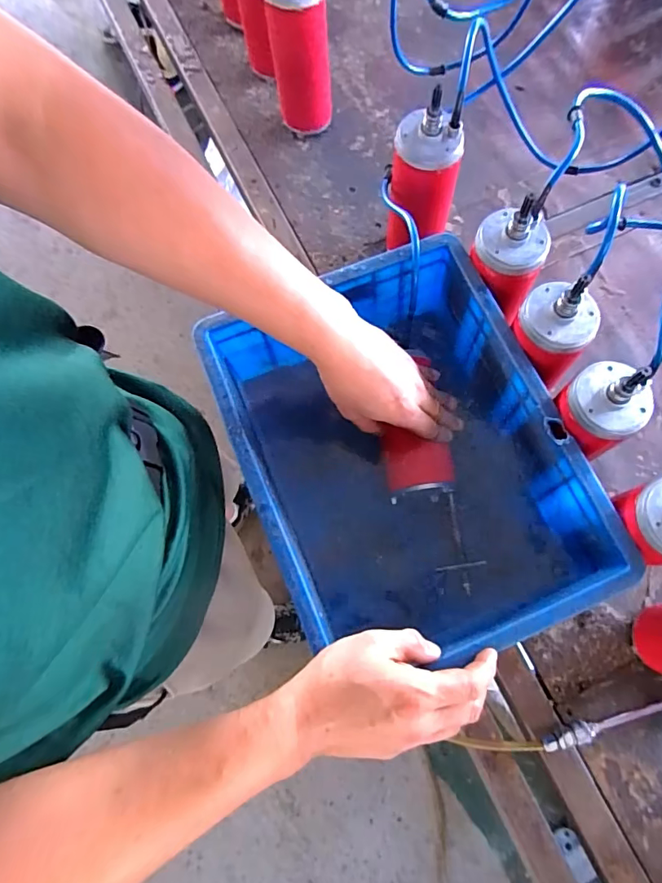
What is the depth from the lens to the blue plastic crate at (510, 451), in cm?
49.2
